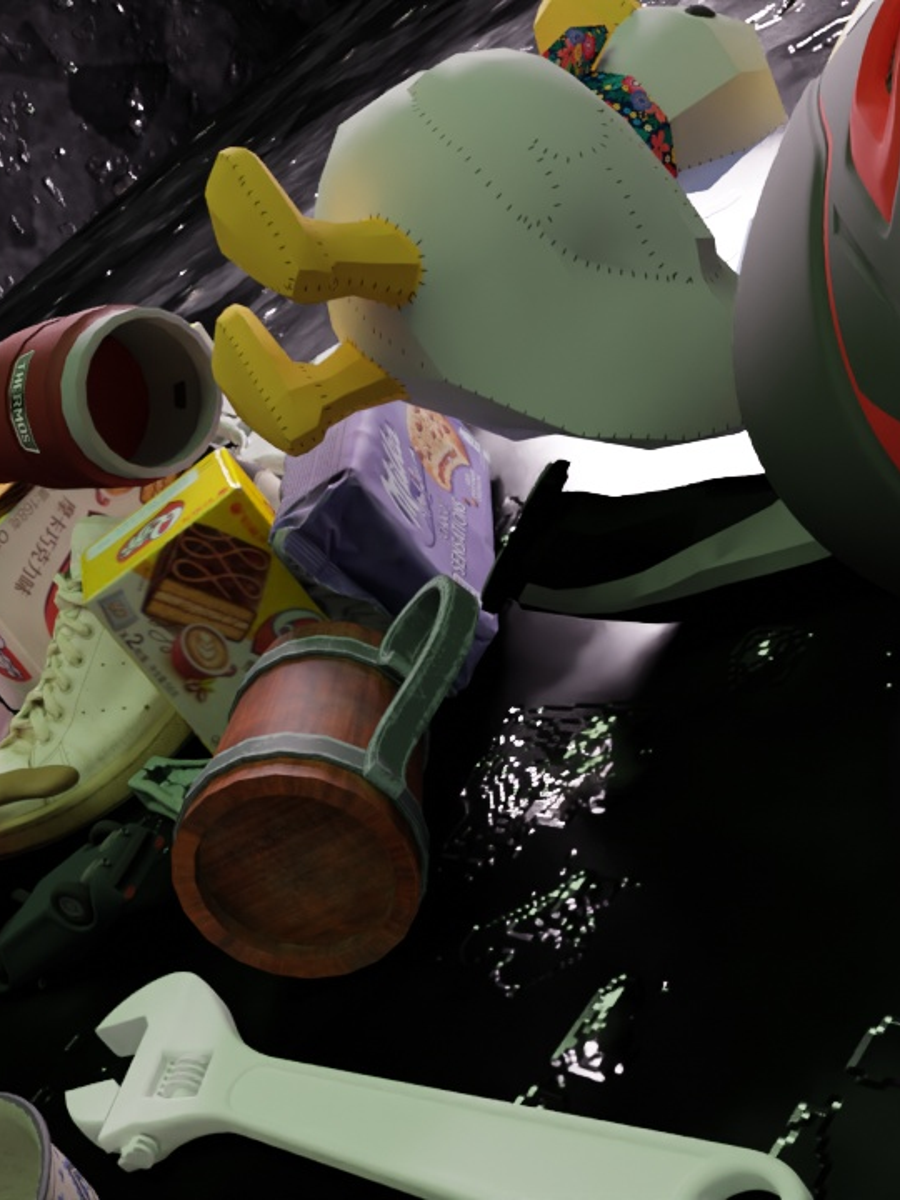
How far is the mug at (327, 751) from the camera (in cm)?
51.6
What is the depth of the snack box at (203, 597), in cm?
66.3
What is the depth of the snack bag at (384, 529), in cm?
66.3
